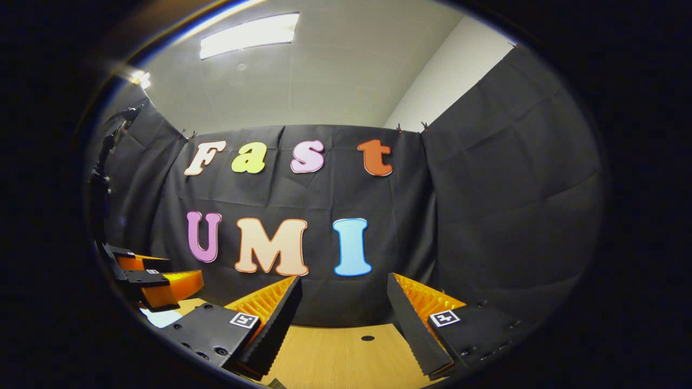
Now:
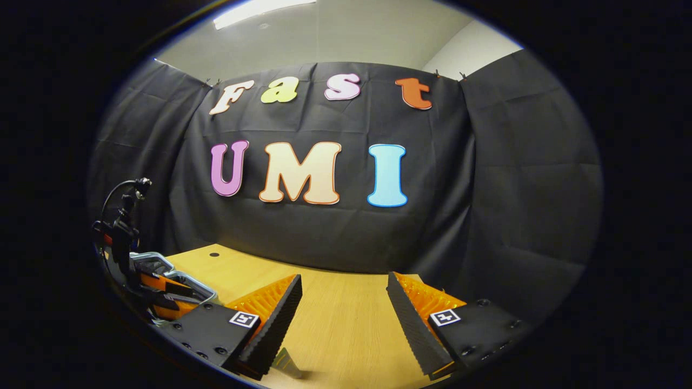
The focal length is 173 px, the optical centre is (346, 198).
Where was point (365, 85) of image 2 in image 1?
[328, 154]
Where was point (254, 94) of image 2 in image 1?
[225, 158]
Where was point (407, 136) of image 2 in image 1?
[368, 208]
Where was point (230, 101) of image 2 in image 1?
[203, 164]
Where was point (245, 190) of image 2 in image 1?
[221, 259]
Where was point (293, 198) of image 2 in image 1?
[266, 270]
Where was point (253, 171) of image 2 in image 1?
[227, 243]
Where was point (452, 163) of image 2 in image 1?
[414, 226]
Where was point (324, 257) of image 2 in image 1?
[300, 321]
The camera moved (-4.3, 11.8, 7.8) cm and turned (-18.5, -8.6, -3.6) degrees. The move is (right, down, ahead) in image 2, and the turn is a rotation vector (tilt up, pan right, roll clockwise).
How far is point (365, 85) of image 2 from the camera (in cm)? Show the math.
Match in image 1: (328, 154)
Lens distortion: too large to triangulate
Estimated depth ~ 75.4 cm
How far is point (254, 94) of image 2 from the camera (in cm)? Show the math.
Match in image 1: (225, 158)
Lens distortion: too large to triangulate
Estimated depth ~ 77.0 cm
